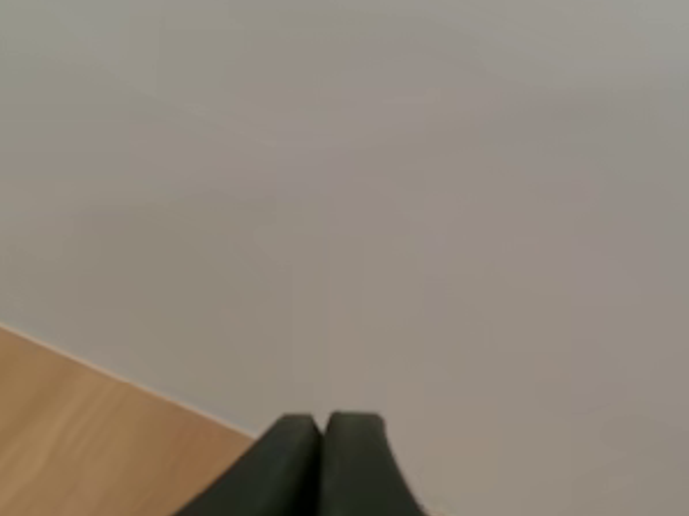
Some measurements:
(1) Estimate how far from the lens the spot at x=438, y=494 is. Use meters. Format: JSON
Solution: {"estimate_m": 0.569}
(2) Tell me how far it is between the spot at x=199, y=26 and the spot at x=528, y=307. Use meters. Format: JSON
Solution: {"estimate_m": 0.220}
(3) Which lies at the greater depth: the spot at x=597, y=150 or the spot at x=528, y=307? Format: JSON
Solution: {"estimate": "spot at x=528, y=307"}
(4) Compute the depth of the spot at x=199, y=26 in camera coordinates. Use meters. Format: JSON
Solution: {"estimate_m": 0.439}
